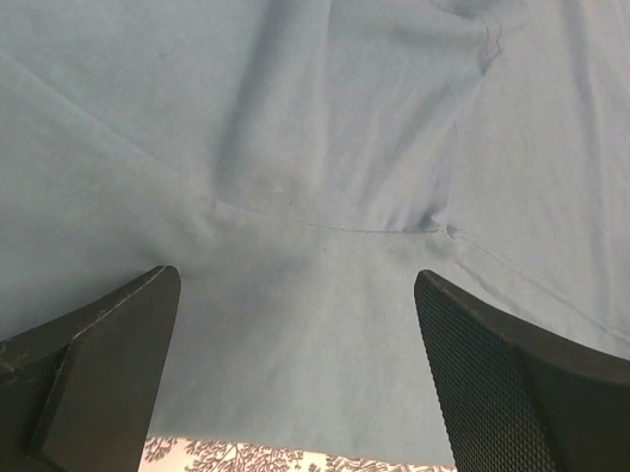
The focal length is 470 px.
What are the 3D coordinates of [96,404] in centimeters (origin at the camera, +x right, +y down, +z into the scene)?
(-4.3, 3.3, 9.1)

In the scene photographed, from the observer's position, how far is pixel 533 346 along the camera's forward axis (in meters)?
0.09

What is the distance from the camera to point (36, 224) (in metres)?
0.13

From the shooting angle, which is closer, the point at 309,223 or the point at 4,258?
the point at 4,258

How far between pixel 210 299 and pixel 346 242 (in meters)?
0.07

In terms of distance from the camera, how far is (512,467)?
0.08 metres

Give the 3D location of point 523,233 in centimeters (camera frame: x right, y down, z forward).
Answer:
(12.7, -0.2, 29.0)

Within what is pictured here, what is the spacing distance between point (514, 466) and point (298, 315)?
118 millimetres

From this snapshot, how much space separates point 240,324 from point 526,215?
0.657ft

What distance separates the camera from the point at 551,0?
0.28m

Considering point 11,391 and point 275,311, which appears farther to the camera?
point 275,311

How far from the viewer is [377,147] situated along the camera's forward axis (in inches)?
8.22

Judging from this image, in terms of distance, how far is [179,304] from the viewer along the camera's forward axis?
161mm

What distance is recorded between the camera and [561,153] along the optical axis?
0.31 metres

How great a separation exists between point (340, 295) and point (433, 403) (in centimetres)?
9.7

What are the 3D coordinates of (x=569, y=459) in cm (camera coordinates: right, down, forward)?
(3.5, 3.1, 6.6)

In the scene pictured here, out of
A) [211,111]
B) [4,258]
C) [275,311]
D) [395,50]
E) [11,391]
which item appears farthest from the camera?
[395,50]

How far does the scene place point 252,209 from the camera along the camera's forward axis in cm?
17.4

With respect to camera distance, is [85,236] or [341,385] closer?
[85,236]

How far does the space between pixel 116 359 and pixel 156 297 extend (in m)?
0.03

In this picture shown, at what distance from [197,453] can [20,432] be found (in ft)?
0.39

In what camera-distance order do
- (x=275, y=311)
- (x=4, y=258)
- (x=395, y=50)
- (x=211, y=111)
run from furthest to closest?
1. (x=395, y=50)
2. (x=275, y=311)
3. (x=211, y=111)
4. (x=4, y=258)

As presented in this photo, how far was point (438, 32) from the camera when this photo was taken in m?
0.23
